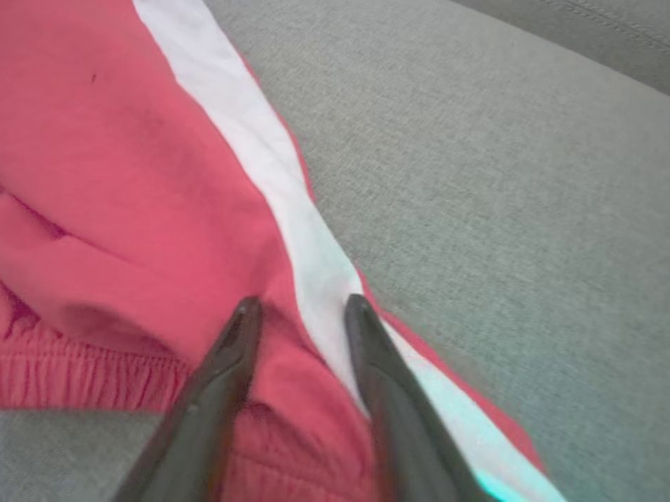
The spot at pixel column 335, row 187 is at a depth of 14 centimetres.
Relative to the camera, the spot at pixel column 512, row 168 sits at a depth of 16 centimetres.
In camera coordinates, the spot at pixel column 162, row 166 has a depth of 12 centimetres.
